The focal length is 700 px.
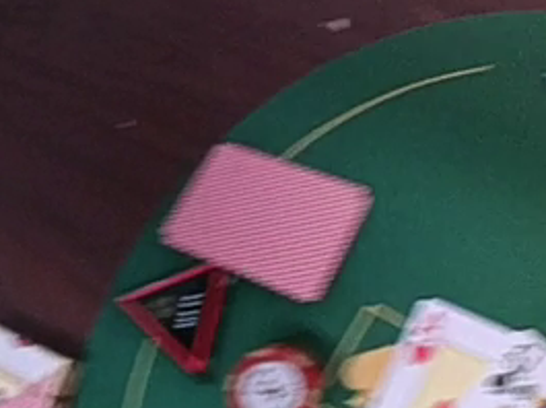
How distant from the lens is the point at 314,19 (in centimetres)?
41.5

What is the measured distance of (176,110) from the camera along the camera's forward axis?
0.415m

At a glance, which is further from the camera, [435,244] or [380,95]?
[380,95]

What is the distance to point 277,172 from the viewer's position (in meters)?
0.375

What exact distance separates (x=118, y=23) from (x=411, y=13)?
0.195 meters

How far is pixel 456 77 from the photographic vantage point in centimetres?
37.3

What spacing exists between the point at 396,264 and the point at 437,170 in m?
0.054

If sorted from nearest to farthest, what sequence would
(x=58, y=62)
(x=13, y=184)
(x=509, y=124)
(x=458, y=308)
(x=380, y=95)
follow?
(x=458, y=308) < (x=509, y=124) < (x=380, y=95) < (x=13, y=184) < (x=58, y=62)

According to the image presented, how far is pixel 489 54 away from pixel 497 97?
2.8 cm

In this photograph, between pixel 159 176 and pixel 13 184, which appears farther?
pixel 13 184

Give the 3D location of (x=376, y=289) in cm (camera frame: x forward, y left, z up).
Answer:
(33.9, -5.1, -4.1)

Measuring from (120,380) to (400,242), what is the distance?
162mm

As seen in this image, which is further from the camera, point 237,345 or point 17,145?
point 17,145

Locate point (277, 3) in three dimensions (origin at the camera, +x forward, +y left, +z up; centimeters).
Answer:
(42.8, -0.5, 12.5)

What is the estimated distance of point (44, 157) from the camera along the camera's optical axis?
0.429 m

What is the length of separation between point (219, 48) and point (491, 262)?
208 millimetres

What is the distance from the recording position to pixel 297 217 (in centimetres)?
35.9

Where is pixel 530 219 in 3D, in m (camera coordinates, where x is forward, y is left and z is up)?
(0.333, -0.128, -0.007)

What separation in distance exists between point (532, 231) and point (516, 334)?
0.052m

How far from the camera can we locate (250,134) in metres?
0.393

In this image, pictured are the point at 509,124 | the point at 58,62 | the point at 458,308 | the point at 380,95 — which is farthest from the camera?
the point at 58,62

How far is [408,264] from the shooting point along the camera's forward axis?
0.340m

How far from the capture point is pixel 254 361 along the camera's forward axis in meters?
0.316
